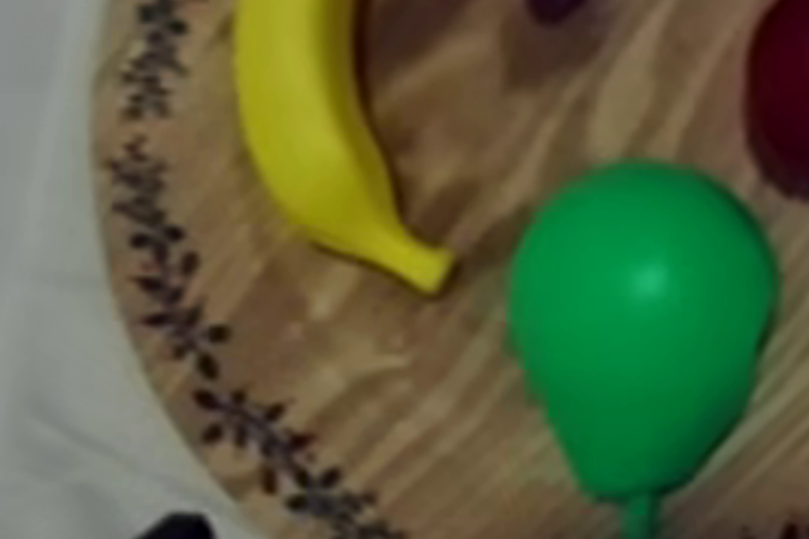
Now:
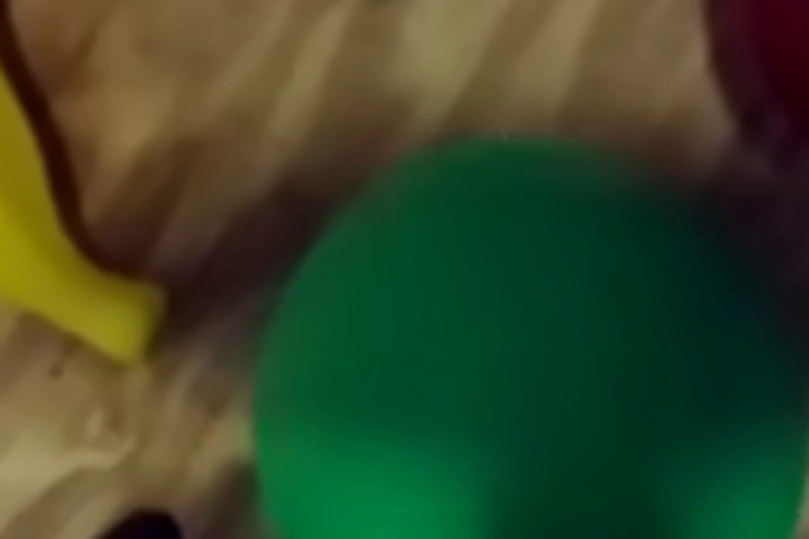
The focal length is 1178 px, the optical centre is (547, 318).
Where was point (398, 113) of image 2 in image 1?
[585, 168]
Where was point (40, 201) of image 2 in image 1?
[390, 201]
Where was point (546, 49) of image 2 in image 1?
[663, 136]
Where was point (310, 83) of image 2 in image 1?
[539, 152]
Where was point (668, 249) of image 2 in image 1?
[703, 188]
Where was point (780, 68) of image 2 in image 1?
[763, 123]
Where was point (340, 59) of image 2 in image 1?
[556, 140]
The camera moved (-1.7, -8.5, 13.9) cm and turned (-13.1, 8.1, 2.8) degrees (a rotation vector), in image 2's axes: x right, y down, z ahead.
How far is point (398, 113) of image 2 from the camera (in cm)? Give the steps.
Same point in image 1: (585, 168)
Lens distortion: small
Without the rotation = (585, 168) rotated by (13.1, -8.1, -2.8) degrees = (400, -119)
Disparity in y = -119 - 113 = -232 px
Pixels from centre = -119 - 318 = -437 px
Depth = (focal length * move down - pixels from centre * move ahead) / disparity = (1178 * (-8.5) - (-437) * 13.9) / (-232) = (-10013 - (-6074.3)) / (-232) = -3938.7 / (-232) = 17.0 cm
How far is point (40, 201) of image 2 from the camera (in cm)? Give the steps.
Same point in image 1: (390, 201)
Lens distortion: too large to triangulate
Estimated depth ~ 16.4 cm
